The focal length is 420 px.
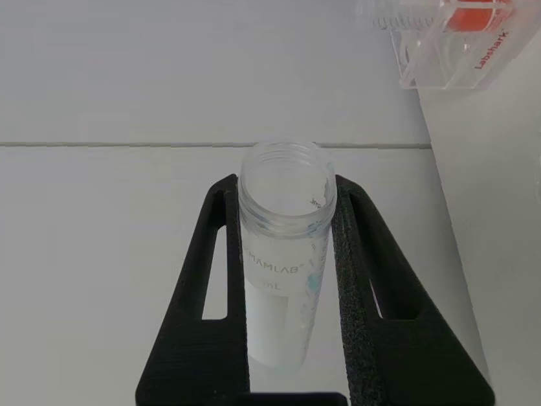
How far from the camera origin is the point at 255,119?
466 mm

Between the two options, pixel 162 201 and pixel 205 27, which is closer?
pixel 162 201

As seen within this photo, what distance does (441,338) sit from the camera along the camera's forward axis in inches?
2.96

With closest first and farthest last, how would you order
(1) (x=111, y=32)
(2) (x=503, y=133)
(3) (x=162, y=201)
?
(2) (x=503, y=133) → (3) (x=162, y=201) → (1) (x=111, y=32)

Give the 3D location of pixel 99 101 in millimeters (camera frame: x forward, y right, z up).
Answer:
(454, -190, 113)

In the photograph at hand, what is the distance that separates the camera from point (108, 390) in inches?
13.40

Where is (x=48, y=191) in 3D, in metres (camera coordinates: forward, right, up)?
(0.414, -0.226, 0.011)

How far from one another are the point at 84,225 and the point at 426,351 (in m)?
0.391

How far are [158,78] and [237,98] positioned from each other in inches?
3.67

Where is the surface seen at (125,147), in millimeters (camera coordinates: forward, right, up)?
(439, -155, 59)

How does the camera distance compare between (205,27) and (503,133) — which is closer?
(503,133)

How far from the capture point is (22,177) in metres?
0.417

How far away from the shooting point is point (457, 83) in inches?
13.88

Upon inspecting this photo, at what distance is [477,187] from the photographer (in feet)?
1.271

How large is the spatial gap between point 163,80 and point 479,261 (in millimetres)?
376

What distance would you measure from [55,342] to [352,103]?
39.1 cm

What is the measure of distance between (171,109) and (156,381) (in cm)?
42.4

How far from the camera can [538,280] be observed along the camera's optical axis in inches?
12.50

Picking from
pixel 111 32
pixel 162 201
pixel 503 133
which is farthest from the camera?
pixel 111 32

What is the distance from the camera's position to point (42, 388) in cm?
33.9

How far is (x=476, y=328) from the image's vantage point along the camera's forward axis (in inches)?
15.55

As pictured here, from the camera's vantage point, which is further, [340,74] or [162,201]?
[340,74]

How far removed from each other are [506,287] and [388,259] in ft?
1.020
